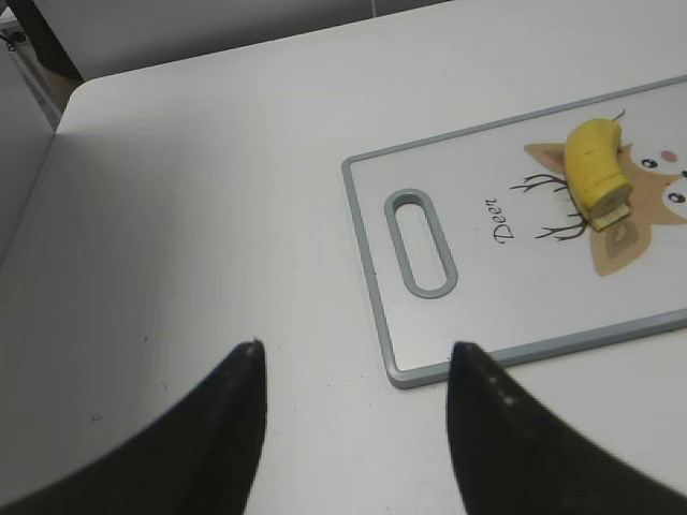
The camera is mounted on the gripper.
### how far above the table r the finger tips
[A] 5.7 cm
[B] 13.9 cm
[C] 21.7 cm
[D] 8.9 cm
[C]

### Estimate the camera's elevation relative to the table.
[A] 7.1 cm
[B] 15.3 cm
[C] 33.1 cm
[C]

